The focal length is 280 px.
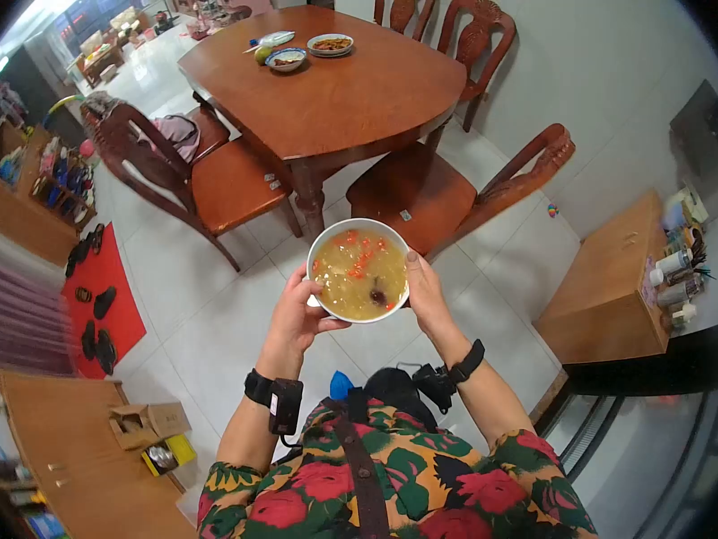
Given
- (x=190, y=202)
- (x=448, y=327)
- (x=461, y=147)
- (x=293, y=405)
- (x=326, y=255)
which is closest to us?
(x=293, y=405)

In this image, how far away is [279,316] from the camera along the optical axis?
337mm

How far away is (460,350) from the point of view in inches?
13.31

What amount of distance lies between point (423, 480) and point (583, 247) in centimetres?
212.8

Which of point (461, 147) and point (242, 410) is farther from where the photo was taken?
point (461, 147)

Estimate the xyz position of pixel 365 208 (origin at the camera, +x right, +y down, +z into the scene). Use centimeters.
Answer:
(2.5, -22.3, 100.5)

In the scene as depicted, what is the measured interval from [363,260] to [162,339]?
140.6 cm

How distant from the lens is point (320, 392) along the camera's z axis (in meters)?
1.22

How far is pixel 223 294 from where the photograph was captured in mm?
1260

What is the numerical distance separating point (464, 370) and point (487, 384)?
39 millimetres

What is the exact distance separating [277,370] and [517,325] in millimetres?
1342

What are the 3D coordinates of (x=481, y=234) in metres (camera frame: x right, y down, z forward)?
(0.720, -0.203, 1.494)

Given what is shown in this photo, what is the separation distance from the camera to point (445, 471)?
20.9cm

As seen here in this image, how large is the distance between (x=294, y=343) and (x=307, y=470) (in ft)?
0.52

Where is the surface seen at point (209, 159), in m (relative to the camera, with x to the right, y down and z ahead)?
(-0.696, -0.512, 1.072)

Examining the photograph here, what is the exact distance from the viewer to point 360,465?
0.23 metres

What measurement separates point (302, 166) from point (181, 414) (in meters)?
1.32

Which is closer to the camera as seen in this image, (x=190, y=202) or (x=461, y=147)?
(x=190, y=202)

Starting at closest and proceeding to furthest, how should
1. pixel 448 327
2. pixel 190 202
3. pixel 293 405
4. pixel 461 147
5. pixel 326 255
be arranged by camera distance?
pixel 293 405, pixel 448 327, pixel 326 255, pixel 190 202, pixel 461 147

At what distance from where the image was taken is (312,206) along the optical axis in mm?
918

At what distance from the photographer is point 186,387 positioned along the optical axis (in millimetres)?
1132

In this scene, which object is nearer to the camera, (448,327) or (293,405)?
(293,405)

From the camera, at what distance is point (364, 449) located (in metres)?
0.27
